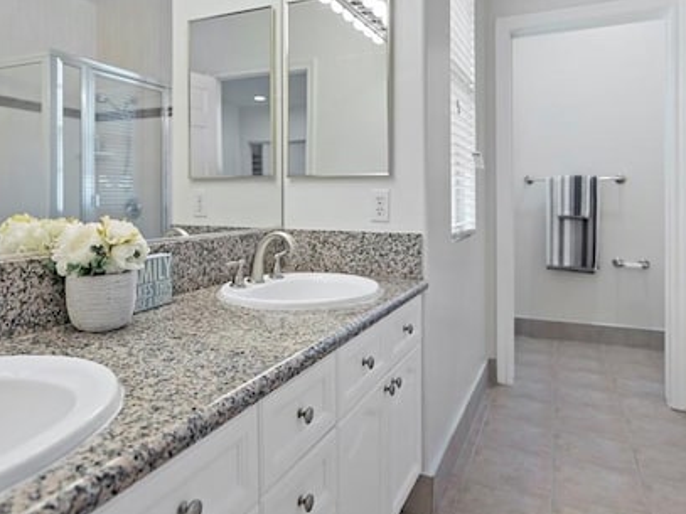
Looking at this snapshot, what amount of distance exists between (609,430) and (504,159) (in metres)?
1.50

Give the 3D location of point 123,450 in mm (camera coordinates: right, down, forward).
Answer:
(-233, 206, 585)

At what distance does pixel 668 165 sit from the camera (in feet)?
9.86

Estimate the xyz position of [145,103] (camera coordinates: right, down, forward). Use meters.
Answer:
(-0.51, -0.39, 1.44)

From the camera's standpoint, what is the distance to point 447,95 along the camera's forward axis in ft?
7.34

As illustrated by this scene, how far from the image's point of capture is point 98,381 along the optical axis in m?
0.75

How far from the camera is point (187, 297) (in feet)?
5.03

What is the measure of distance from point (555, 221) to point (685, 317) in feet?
5.18

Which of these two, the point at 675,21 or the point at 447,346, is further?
the point at 675,21

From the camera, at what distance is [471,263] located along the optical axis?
9.35ft

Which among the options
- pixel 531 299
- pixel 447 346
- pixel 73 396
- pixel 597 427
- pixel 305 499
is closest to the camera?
pixel 73 396

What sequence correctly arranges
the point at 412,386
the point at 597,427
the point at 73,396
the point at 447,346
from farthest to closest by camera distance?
the point at 597,427 > the point at 447,346 > the point at 412,386 > the point at 73,396

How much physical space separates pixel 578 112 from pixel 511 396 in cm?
240

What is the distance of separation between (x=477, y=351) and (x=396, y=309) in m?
1.65

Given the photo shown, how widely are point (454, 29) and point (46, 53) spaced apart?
1.78 m

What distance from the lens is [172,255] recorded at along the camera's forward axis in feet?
5.02

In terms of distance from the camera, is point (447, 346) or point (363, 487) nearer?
point (363, 487)

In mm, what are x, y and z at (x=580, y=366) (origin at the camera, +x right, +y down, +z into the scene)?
(1524, 709, 3751)

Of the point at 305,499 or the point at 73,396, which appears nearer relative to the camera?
the point at 73,396

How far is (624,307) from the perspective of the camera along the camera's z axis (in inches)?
171

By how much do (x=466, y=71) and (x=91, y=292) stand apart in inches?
83.1

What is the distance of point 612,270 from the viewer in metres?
4.39

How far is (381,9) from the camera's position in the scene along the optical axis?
6.29 feet
